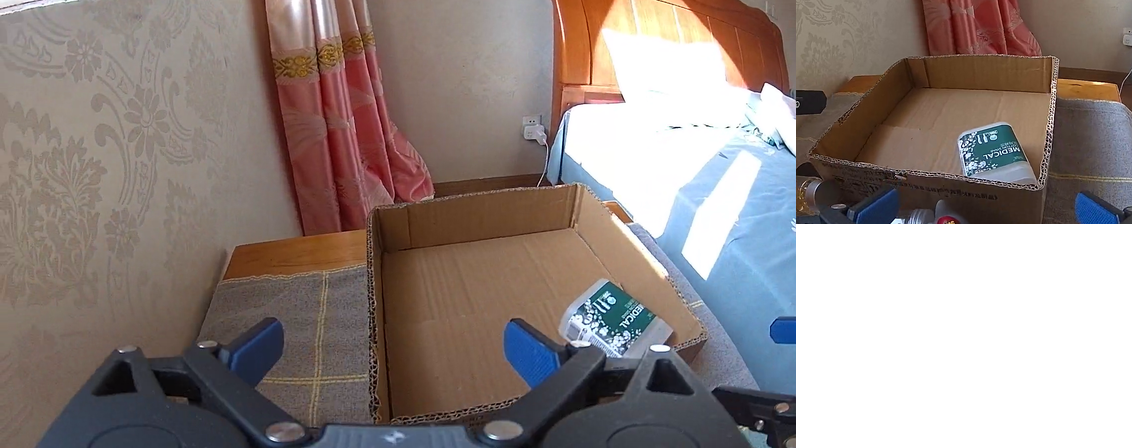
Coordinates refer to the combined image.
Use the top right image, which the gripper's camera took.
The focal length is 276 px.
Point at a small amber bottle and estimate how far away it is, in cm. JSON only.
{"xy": [805, 191], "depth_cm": 26.1}
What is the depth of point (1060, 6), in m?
1.295
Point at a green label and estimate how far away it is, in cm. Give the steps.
Position in the image: (994, 155)
Edge pixels: (962, 156), (1017, 141)
Size in pixels = sqrt((1017 - 962)**2 + (156 - 141)**2) = 57 px
Real size ~ 5.8 cm
Distance = focal length * real size / size in pixels = 276 * 5.8 / 57 = 28.1 cm
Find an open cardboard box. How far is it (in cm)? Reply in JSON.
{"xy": [938, 184], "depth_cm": 22.6}
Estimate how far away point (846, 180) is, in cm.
26.6
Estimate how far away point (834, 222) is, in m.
0.073
